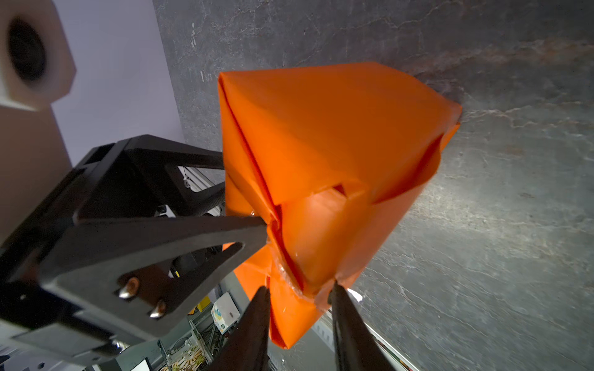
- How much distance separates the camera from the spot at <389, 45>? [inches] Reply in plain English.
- The spot at <389, 45> sits 6.1 inches from the camera.
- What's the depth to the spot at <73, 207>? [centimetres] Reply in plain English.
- From the viewpoint of this photo, the spot at <73, 207> is 9.2 centimetres away.
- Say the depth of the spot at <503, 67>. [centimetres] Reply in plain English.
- The estimated depth of the spot at <503, 67> from the camera is 11.9 centimetres.
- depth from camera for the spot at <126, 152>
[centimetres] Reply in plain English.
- The spot at <126, 152> appears at a camera distance of 12.6 centimetres.
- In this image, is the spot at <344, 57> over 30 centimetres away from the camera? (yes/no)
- No
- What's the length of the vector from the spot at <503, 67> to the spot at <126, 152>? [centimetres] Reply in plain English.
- In the real scene, the spot at <503, 67> and the spot at <126, 152> are separated by 22.7 centimetres, point to point.
